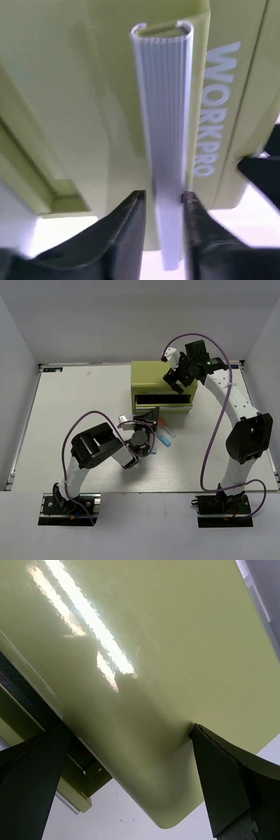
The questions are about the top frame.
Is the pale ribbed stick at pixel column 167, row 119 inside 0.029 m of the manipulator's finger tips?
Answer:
No.
